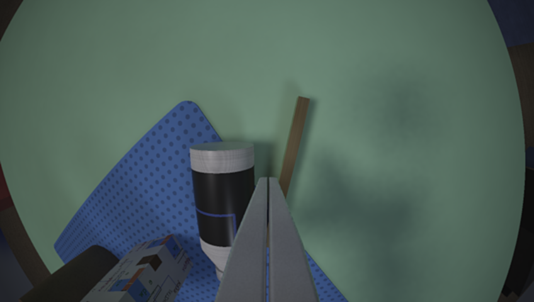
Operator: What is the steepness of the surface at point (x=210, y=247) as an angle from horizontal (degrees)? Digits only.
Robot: 24
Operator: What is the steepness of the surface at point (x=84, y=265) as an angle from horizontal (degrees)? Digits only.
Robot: 88
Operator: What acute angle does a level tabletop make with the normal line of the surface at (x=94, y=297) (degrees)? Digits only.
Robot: 0
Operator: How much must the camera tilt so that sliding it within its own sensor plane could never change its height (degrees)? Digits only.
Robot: 10
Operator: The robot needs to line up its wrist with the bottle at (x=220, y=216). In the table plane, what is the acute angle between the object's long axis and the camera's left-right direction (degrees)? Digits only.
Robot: 89
